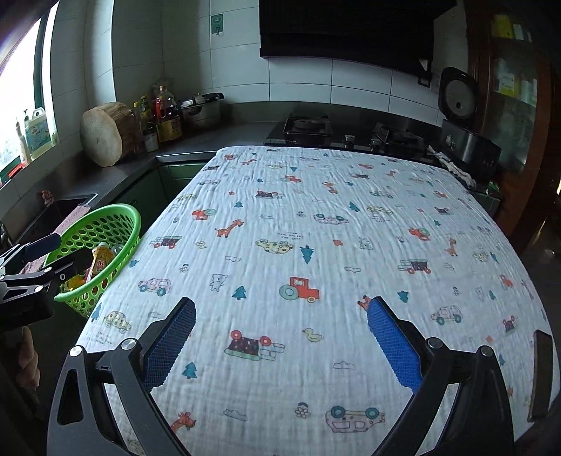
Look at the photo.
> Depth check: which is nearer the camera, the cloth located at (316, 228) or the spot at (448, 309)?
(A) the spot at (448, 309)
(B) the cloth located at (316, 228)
(A) the spot at (448, 309)
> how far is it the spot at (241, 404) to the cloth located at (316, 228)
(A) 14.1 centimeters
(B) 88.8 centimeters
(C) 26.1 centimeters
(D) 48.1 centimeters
(C) 26.1 centimeters
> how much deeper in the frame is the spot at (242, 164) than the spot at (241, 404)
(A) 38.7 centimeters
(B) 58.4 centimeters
(A) 38.7 centimeters
